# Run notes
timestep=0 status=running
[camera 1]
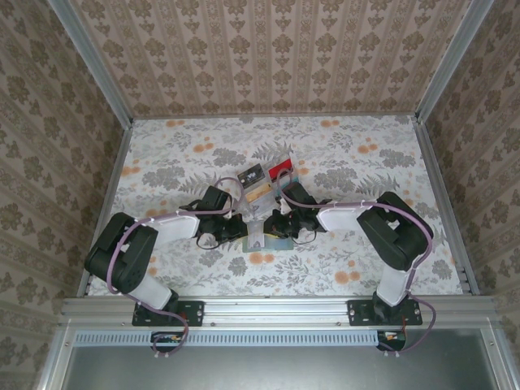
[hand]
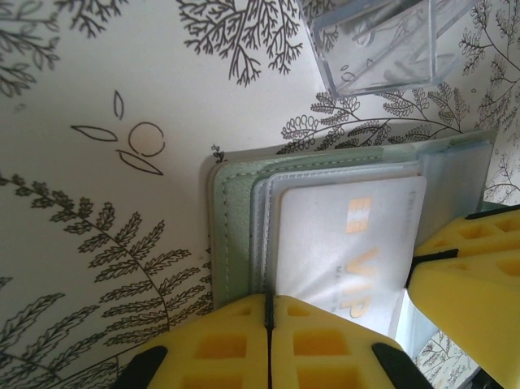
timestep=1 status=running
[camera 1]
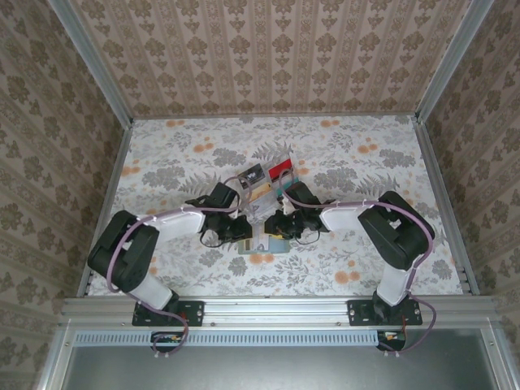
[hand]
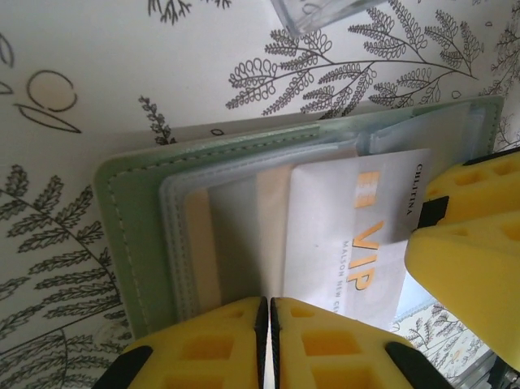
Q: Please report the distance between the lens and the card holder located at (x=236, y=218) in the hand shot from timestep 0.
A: 8 cm or so.
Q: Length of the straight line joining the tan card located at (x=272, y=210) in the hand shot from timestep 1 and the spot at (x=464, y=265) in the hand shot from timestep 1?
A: About 5 cm.
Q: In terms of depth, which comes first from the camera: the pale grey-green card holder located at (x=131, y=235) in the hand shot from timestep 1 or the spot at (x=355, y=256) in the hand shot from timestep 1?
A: The pale grey-green card holder located at (x=131, y=235) in the hand shot from timestep 1 is nearer the lens.
